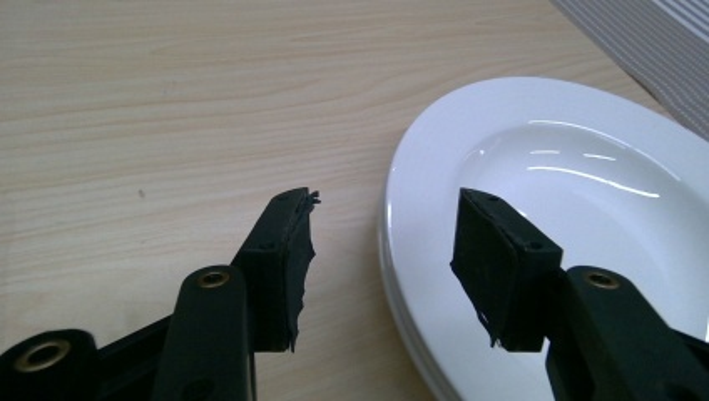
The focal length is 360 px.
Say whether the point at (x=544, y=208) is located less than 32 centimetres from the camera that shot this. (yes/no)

yes

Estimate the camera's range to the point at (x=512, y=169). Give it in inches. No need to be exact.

8 inches

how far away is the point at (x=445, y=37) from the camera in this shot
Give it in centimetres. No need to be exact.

32 centimetres

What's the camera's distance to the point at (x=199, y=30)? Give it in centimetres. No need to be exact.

28 centimetres

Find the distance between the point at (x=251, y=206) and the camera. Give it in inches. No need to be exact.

8 inches

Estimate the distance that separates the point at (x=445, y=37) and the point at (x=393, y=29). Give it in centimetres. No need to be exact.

5 centimetres

